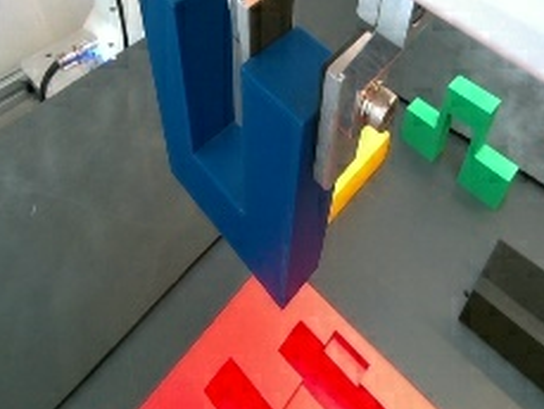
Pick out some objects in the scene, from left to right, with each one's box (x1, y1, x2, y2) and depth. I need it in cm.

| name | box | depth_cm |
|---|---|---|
| yellow block | [328, 126, 390, 221] | 53.0 |
| green block | [401, 97, 449, 162] | 55.2 |
| green block | [442, 76, 501, 145] | 48.4 |
| green block | [458, 145, 518, 209] | 50.1 |

